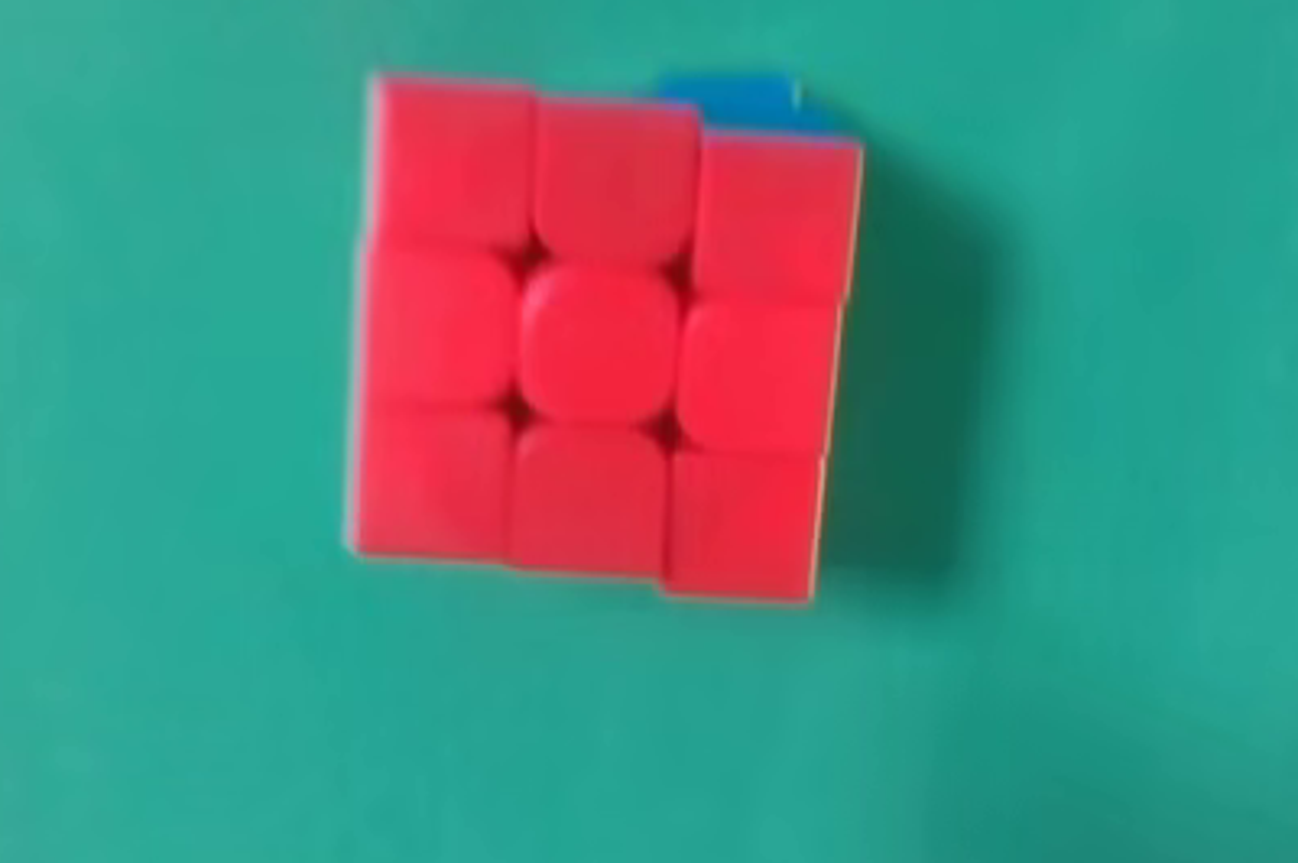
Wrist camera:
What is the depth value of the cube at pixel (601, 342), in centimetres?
24.0
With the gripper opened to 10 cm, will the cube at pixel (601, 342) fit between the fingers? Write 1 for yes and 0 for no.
1
